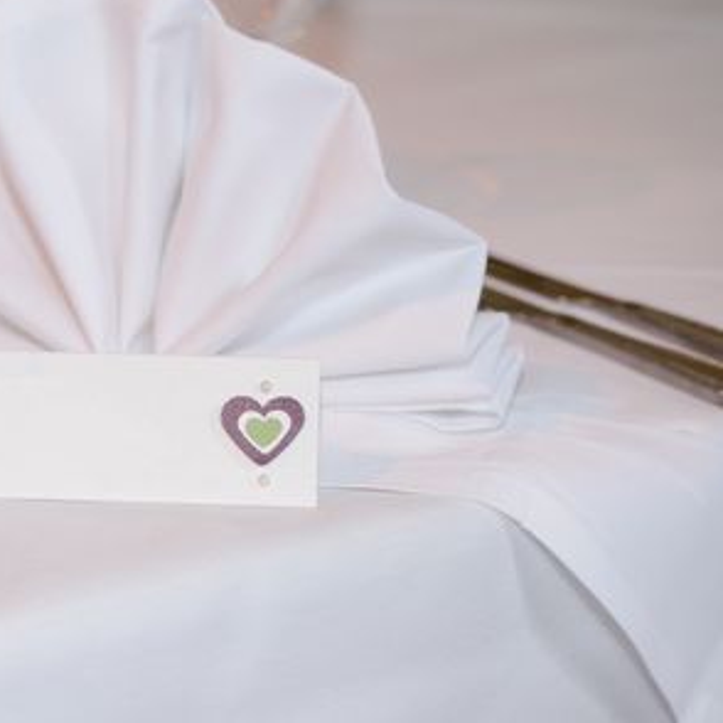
how far away is the purple and green heart at column 261, row 426 from the place card at column 138, row 429
In centimetres, please. Answer: 3.6 centimetres
Measured side to side, is the purple and green heart at column 261, row 426 larger than 5 centimetres? Answer: no
